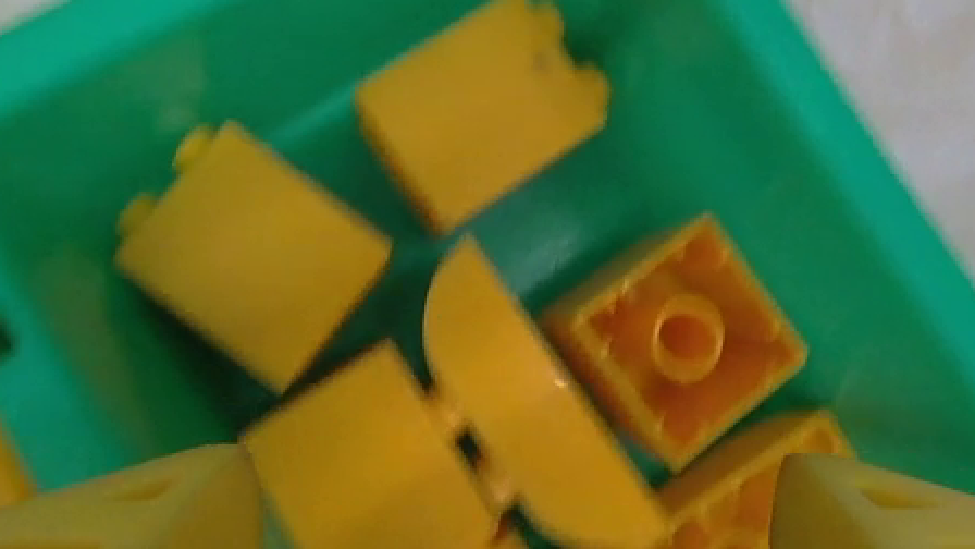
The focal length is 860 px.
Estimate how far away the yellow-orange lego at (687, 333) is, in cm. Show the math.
True size ≈ 3.5 cm
Endpoints: (599, 399), (756, 282)
Apparent size = √((756 - 599)² + (399 - 282)²) = 196 px
Distance = focal length × true size / apparent size = 860 × 3.5 / 196 = 15.4 cm
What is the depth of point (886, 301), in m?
0.13
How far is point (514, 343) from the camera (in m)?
0.16
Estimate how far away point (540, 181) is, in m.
0.19
